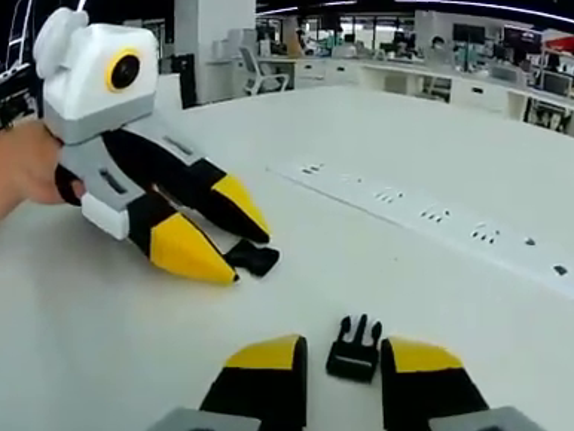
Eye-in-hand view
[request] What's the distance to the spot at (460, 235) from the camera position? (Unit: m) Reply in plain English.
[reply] Close to 0.196 m.
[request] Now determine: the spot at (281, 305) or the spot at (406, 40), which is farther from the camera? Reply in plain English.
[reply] Looks like the spot at (406, 40).
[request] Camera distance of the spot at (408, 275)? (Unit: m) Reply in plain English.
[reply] Approximately 0.169 m.
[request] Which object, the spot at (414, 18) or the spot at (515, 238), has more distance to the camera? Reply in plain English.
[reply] The spot at (414, 18).
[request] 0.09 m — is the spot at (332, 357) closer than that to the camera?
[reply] nope
